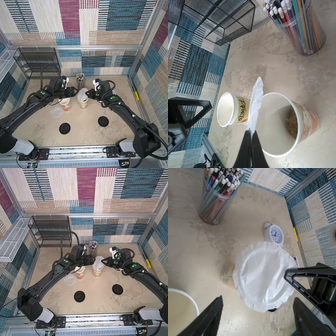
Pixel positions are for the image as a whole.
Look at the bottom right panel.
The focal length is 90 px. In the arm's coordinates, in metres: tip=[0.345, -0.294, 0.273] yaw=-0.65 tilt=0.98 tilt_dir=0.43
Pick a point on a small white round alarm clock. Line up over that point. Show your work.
Small white round alarm clock: at (275, 235)
Spot straight below the gripper: (210, 292)
Error right in the picture ≈ 0.263 m
Error up in the picture ≈ 0.251 m
Picture right, in the arm's axes = (cos(yaw), sin(yaw)) = (cos(-0.65), sin(-0.65)) = (0.796, -0.605)
Picture up, in the arm's axes = (-sin(yaw), cos(yaw)) = (0.605, 0.796)
Move = error right × picture right + error up × picture up = 0.263 × (0.796, -0.605) + 0.251 × (0.605, 0.796) = (0.361, 0.041) m
New position = tip + move = (0.345, -0.294) + (0.361, 0.041) = (0.706, -0.253) m
Length of the move = √(0.361² + 0.041²) = 0.363 m
Lined up to begin with (within 0.02 m)? 0.363 ≥ 0.02, so no
